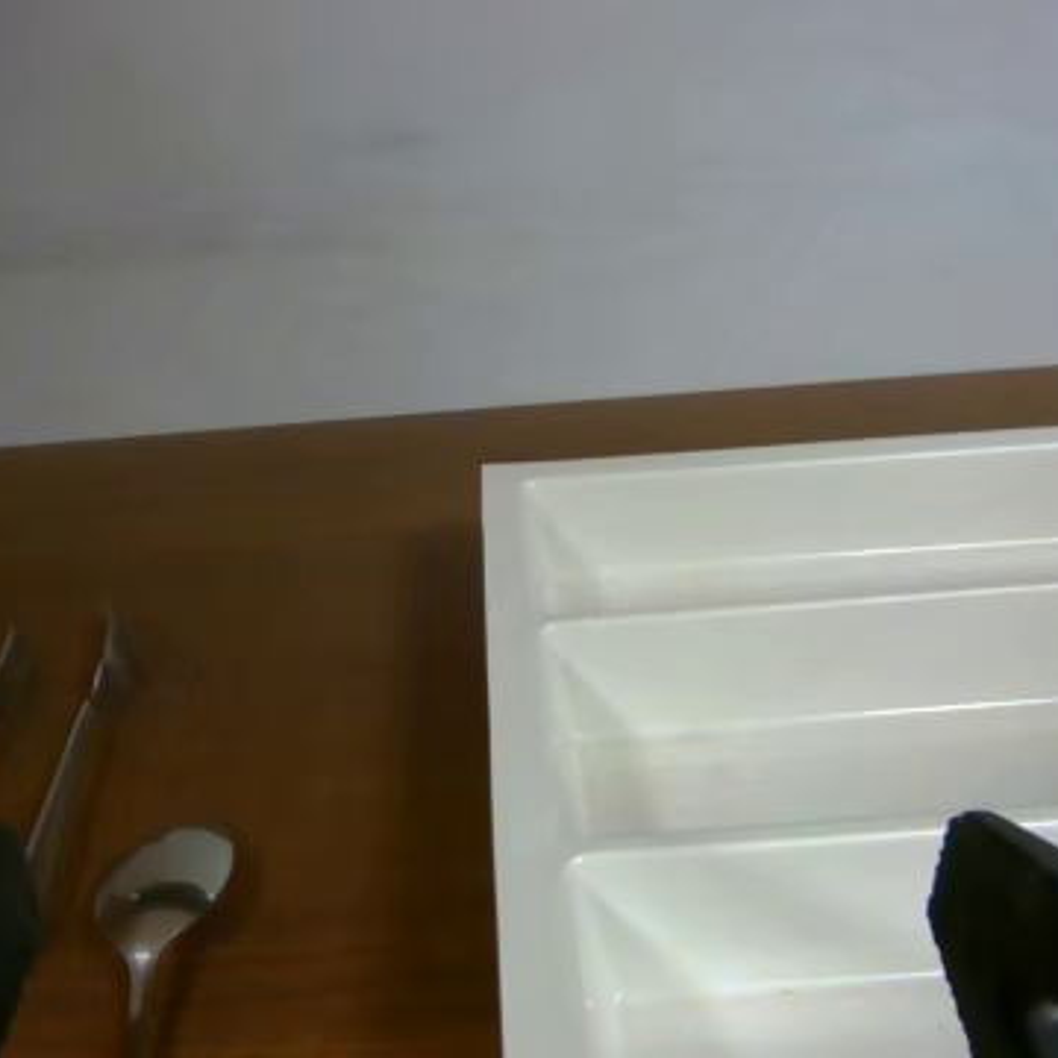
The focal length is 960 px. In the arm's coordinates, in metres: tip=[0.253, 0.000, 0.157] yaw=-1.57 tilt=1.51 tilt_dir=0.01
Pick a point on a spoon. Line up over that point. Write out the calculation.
Spoon: pixel (166, 886)
Where the gripper would land: below the image
Offset right in the image ≈ -0.117 m
Offset up in the image ≈ 0.142 m
Image right, in the arm's axes = (cos(yaw), sin(yaw)) = (cos(-1.57), sin(-1.57)) = (0.001, -1.000)
Image up, in the arm's axes = (-sin(yaw), cos(yaw)) = (1.000, 0.001)
Move = offset right × image right + offset up × image up = -0.117 × (0.001, -1.000) + 0.142 × (1.000, 0.001) = (0.142, 0.117) m
New position = tip + move = (0.253, 0.000) + (0.142, 0.117) = (0.395, 0.117) m
Length of the move = √(0.142² + 0.117²) = 0.184 m
Lined up before the move (within 0.02 m)? 0.184 ≥ 0.02, so no
